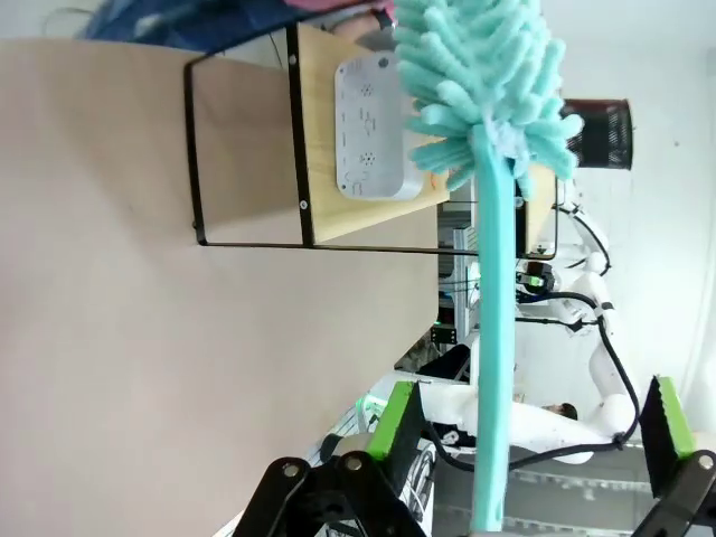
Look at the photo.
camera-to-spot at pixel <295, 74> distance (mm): 327
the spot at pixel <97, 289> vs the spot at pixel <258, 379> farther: spot at pixel <258, 379>
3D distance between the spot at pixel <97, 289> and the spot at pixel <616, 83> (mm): 4625
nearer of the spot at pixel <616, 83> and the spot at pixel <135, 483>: spot at pixel <135, 483>
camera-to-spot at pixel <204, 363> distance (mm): 462
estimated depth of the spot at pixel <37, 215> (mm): 268
